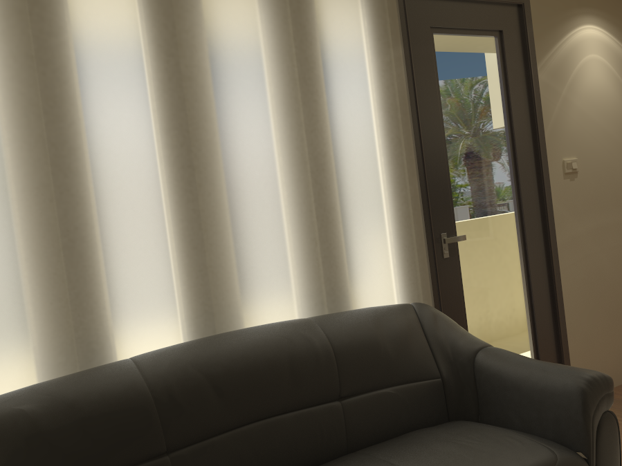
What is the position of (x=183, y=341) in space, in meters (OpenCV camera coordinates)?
(-0.51, 0.44, 2.47)

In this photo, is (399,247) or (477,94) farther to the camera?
(477,94)

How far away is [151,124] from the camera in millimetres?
2437

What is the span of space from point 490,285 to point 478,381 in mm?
1000

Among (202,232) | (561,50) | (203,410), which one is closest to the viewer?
(203,410)

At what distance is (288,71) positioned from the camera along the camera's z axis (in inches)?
109

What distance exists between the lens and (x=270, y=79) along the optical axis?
107 inches

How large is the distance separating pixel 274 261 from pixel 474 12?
6.12 feet

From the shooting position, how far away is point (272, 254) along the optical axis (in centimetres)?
268

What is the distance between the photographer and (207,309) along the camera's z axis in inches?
99.6

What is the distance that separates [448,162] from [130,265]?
1799mm

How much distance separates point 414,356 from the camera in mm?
2544

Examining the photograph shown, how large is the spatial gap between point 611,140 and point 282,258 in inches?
98.7

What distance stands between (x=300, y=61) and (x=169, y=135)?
725 mm

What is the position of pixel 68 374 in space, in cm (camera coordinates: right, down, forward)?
(-89, 52, 225)

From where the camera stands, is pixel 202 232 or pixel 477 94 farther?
pixel 477 94

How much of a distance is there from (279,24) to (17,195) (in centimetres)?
133

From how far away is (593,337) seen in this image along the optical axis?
12.5 feet

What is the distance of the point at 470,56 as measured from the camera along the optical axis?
3.43 meters

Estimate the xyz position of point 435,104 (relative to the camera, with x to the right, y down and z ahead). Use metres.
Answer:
(0.66, -0.68, 3.24)

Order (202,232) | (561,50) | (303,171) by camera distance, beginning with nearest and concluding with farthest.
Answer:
(202,232) < (303,171) < (561,50)

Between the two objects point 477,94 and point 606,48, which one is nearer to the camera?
point 477,94

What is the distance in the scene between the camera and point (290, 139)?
2752 millimetres
